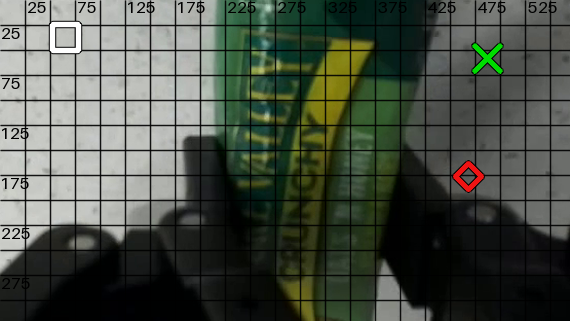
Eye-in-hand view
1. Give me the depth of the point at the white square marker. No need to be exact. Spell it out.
twenty-one centimetres
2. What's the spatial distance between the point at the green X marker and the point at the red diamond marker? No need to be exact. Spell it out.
four centimetres
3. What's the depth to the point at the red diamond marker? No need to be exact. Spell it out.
twenty-five centimetres
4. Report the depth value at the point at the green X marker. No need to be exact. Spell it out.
twenty-four centimetres
